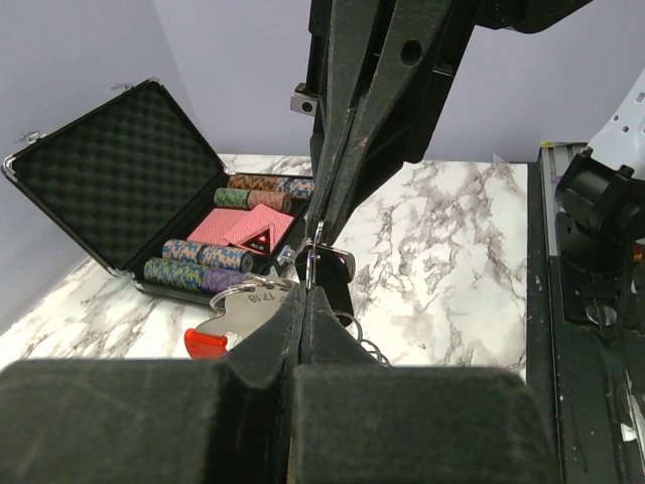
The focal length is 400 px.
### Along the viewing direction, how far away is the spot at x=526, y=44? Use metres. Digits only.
0.622

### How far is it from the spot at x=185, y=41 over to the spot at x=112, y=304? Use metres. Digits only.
0.557

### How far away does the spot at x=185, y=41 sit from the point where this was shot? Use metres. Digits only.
0.811

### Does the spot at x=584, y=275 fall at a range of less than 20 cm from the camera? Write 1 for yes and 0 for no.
0

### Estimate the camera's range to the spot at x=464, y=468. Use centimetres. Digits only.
2.9

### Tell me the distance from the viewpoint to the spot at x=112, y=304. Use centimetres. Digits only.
59.3

